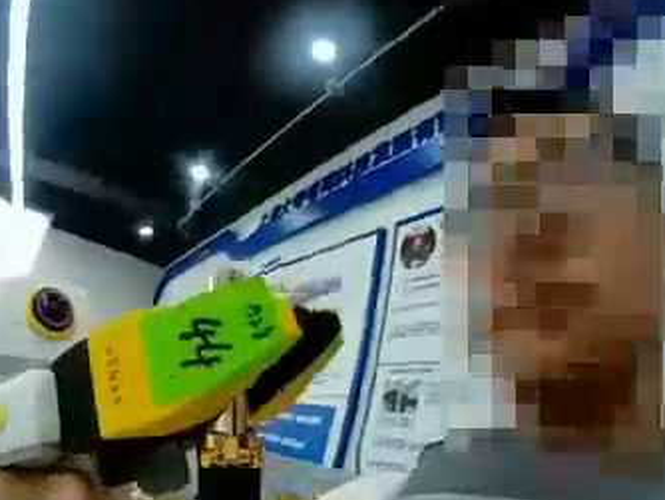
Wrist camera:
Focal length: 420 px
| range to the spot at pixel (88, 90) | 259 cm. |
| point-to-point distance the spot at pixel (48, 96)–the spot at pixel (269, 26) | 188 cm. |
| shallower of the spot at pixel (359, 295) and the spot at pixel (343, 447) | The spot at pixel (343, 447). |
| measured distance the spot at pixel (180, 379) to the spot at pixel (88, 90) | 329 cm. |
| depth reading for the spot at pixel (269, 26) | 220 cm. |
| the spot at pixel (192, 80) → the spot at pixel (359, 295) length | 182 cm. |
